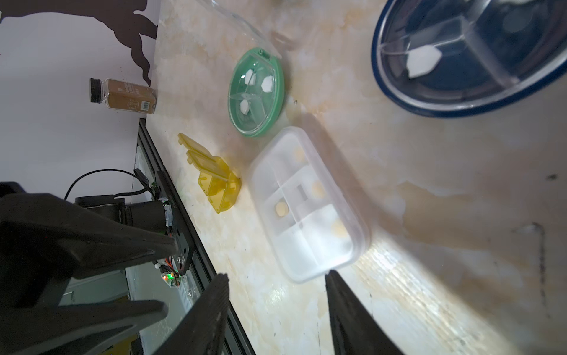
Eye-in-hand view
### I'm about to grab the spice jar. How wide is it? Answer in a sentence.
To grasp the spice jar, the gripper must open about 5.2cm.

### Where along the depth axis is the spice jar, counting from the camera? Answer in a sentence.
The camera is separated from the spice jar by 39.6cm.

